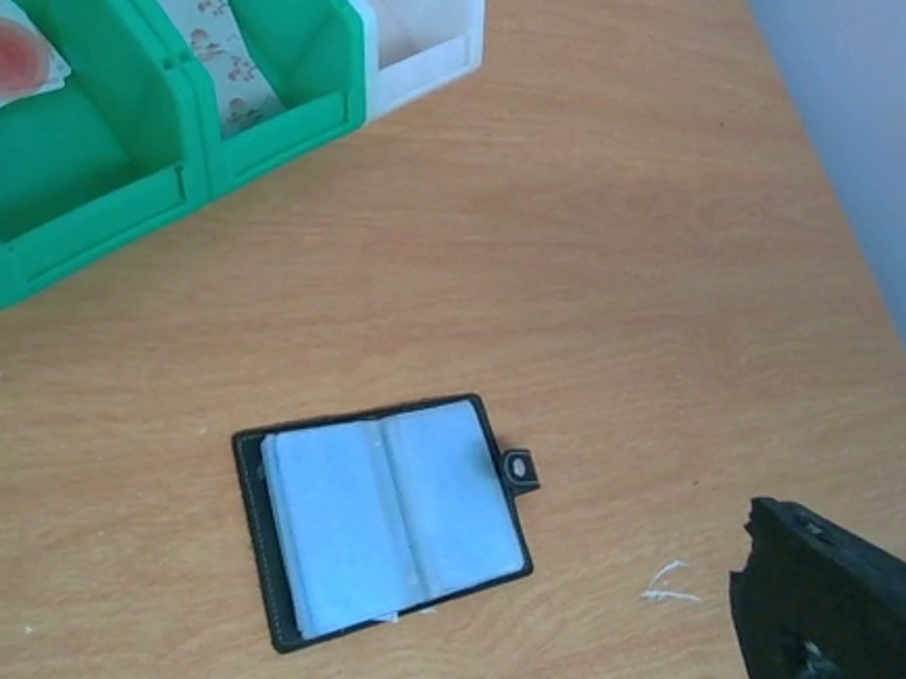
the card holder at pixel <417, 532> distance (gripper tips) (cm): 34.8
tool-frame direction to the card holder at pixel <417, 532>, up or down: down
